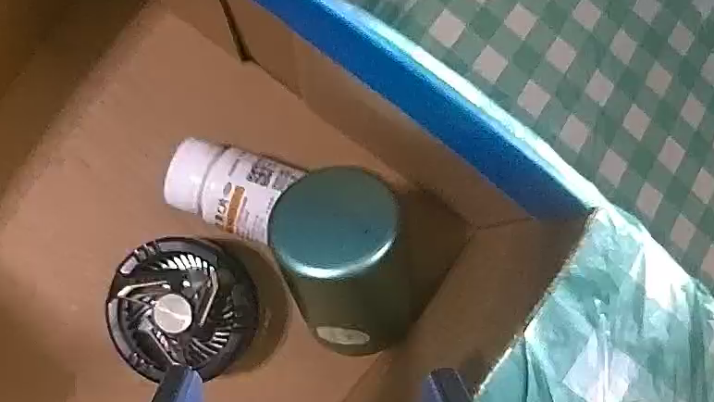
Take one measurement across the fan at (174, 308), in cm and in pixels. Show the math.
Actual size ≈ 6.1 cm
Edges: (106, 311), (258, 305)
Apparent size = sqrt((258 - 106)^2 + (311 - 305)^2) = 152 px
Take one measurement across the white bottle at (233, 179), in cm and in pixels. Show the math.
Actual size ≈ 3.0 cm
Edges: (216, 225), (244, 151)
Apparent size = sqrt((244 - 216)^2 + (225 - 151)^2) = 79 px
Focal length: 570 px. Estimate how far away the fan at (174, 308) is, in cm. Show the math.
Distance = focal length * actual size / apparent size = 570 * 6.1 / 152 = 22.9 cm
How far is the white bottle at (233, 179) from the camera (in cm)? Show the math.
Distance = focal length * actual size / apparent size = 570 * 3.0 / 79 = 21.6 cm
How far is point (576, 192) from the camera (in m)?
0.13
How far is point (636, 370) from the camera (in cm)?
23.4
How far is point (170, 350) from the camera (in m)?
0.21
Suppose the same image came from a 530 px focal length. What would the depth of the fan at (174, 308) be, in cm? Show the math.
Distance = focal length * actual size / apparent size = 530 * 6.1 / 152 = 21.3 cm
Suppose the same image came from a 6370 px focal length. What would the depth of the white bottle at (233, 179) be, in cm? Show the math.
Distance = focal length * actual size / apparent size = 6370 * 3.0 / 79 = 241.9 cm
